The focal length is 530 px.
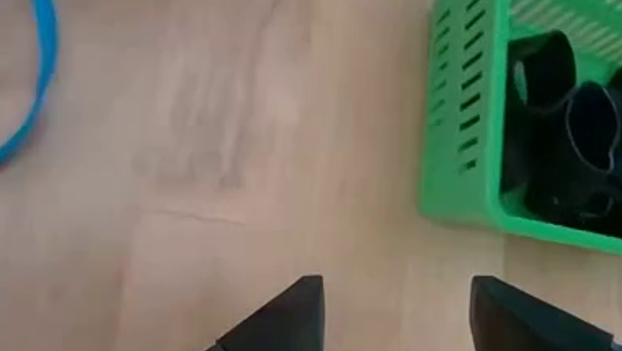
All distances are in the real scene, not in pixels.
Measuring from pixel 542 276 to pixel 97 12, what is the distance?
18.9 cm

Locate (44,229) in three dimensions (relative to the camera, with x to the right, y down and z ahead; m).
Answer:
(-0.071, 0.015, 0.146)

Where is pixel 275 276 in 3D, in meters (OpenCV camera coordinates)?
(-0.011, 0.032, 0.168)

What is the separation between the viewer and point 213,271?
161mm

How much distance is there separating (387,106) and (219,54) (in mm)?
62

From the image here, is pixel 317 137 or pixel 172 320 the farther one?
pixel 317 137

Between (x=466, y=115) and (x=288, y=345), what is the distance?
0.356 ft

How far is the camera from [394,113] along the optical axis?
196 mm

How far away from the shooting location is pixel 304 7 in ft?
0.62

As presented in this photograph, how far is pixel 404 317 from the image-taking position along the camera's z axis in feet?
0.60

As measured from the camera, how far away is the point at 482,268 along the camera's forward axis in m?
0.20

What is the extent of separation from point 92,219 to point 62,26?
0.06 meters

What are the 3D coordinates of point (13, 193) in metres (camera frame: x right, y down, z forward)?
(-0.078, 0.005, 0.144)

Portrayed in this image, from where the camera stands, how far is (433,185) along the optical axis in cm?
18.1

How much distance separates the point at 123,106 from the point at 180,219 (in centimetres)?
3.6

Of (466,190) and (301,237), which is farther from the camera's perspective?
(301,237)

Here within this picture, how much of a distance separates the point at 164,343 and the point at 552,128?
0.15 m

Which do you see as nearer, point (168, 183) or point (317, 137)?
point (168, 183)

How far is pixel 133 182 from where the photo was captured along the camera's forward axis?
0.514 ft

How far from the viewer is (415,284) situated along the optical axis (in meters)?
0.19

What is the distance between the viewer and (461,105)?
0.542ft
